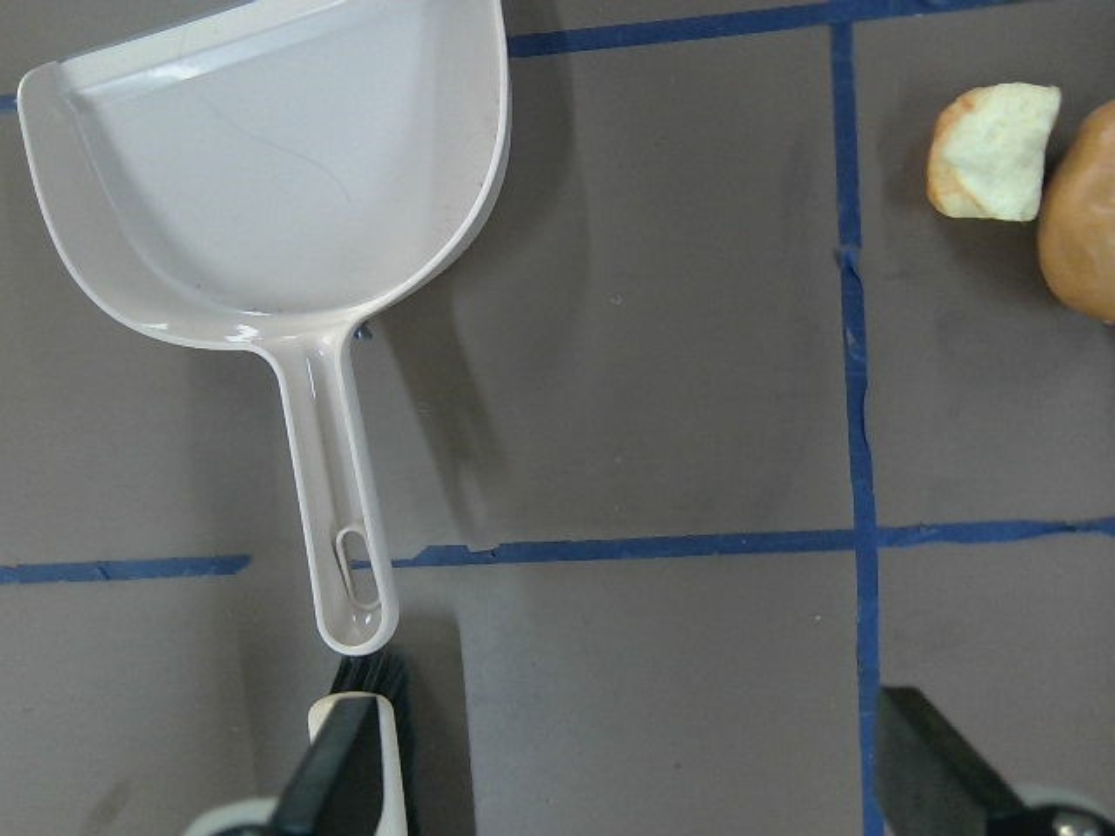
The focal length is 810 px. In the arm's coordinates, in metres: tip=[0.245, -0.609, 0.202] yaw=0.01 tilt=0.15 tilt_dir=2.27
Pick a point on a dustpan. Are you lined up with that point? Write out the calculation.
Dustpan: at (262, 169)
Spot straight below the gripper: (633, 546)
Offset right in the image: about -0.164 m
Offset up in the image: about 0.175 m
Image right, in the arm's axes = (cos(yaw), sin(yaw)) = (cos(0.01), sin(0.01)) = (1.000, 0.010)
Image up, in the arm's axes = (-sin(yaw), cos(yaw)) = (-0.010, 1.000)
Move = offset right * image right + offset up * image up = -0.164 * (1.000, 0.010) + 0.175 * (-0.010, 1.000) = (-0.166, 0.173) m
New position = tip + move = (0.245, -0.609) + (-0.166, 0.173) = (0.079, -0.436) m
Length of the move = sqrt((-0.166)^2 + 0.173^2) = 0.240 m
Lined up (within 0.02 m)? 0.240 >= 0.02, so no
